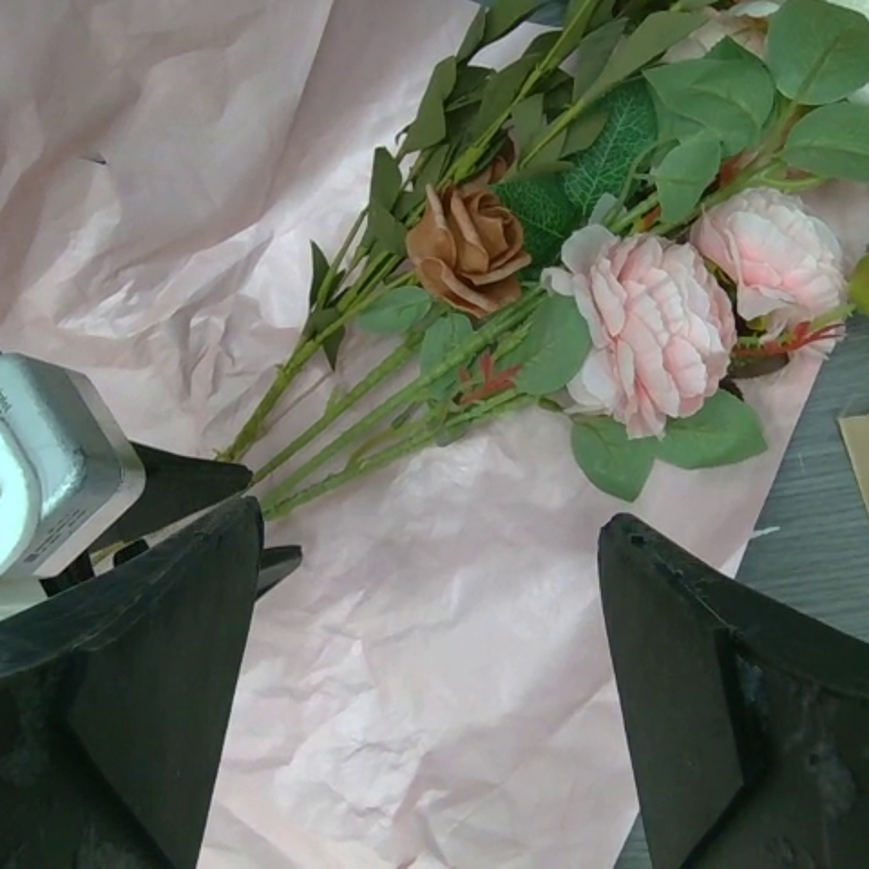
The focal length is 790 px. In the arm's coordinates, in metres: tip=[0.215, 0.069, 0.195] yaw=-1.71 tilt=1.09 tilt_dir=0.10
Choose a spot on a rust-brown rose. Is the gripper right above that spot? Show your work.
Rust-brown rose: at (471, 257)
Going straight down, the gripper lands at: (622, 542)
Offset right in the picture ≈ -0.031 m
Offset up in the picture ≈ 0.095 m
Picture right, in the arm's axes = (cos(yaw), sin(yaw)) = (cos(-1.71), sin(-1.71)) = (-0.139, -0.990)
Picture up, in the arm's axes = (-sin(yaw), cos(yaw)) = (0.990, -0.139)
Move = offset right × picture right + offset up × picture up = -0.031 × (-0.139, -0.990) + 0.095 × (0.990, -0.139) = (0.098, 0.017) m
New position = tip + move = (0.215, 0.069) + (0.098, 0.017) = (0.313, 0.086) m
Distance to move = √(0.098² + 0.017²) = 0.099 m
Lined up (within 0.02 m)? 0.099 ≥ 0.02, so no
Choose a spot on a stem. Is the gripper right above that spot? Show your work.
Stem: at (496, 406)
Going straight down, the gripper lands at: (622, 542)
Offset right in the picture ≈ -0.042 m
Offset up in the picture ≈ 0.053 m
Picture right, in the arm's axes = (cos(yaw), sin(yaw)) = (cos(-1.71), sin(-1.71)) = (-0.139, -0.990)
Picture up, in the arm's axes = (-sin(yaw), cos(yaw)) = (0.990, -0.139)
Move = offset right × picture right + offset up × picture up = -0.042 × (-0.139, -0.990) + 0.053 × (0.990, -0.139) = (0.058, 0.034) m
New position = tip + move = (0.215, 0.069) + (0.058, 0.034) = (0.273, 0.103) m
Distance to move = √(0.058² + 0.034²) = 0.067 m
Lined up (within 0.02 m)? 0.067 ≥ 0.02, so no
